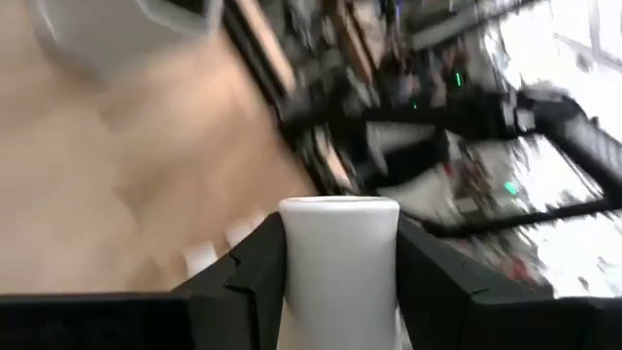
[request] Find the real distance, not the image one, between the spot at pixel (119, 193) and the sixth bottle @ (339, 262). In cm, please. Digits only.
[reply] 33.0
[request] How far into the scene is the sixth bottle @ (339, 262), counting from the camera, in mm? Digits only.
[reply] 87
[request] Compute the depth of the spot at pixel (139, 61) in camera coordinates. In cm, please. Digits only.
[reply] 34.7
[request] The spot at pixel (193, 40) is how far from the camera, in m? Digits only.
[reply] 0.321
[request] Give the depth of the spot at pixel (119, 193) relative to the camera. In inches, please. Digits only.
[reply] 13.2
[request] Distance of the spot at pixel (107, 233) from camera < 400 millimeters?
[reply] Yep
